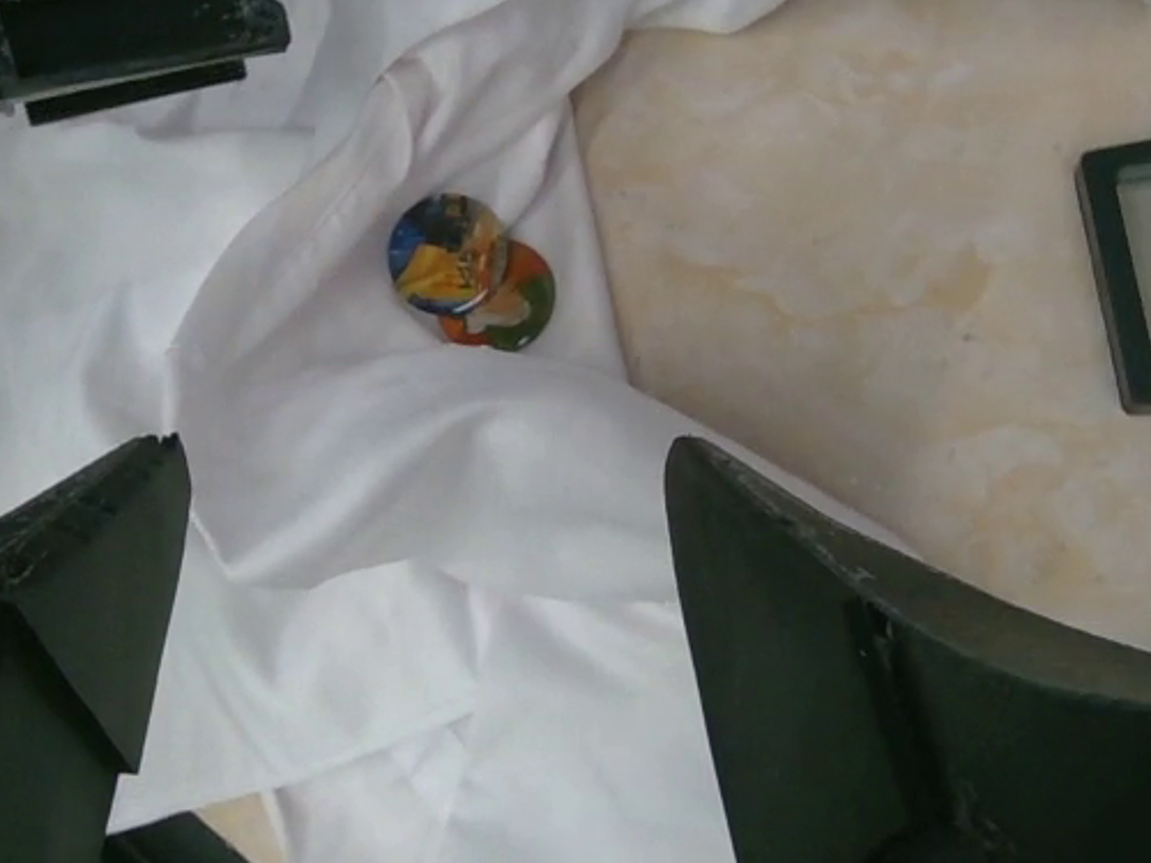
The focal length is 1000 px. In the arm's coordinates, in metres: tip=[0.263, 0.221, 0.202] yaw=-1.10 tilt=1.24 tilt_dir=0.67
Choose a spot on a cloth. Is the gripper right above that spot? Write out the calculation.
Cloth: at (427, 677)
Going straight down, the gripper lands at: (733, 553)
Offset right in the image: about -0.109 m
Offset up in the image: about -0.038 m
Image right, in the arm's axes = (cos(yaw), sin(yaw)) = (cos(-1.10), sin(-1.10)) = (0.454, -0.891)
Image up, in the arm's axes = (-sin(yaw), cos(yaw)) = (0.891, 0.454)
Move = offset right * image right + offset up * image up = -0.109 * (0.454, -0.891) + (-0.038) * (0.891, 0.454) = (-0.083, 0.080) m
Target = tip + move = (0.263, 0.221) + (-0.083, 0.080) = (0.180, 0.301) m
Length of the move = sqrt((-0.083)^2 + 0.080^2) = 0.115 m
Lined up (within 0.02 m)? 0.115 >= 0.02, so no
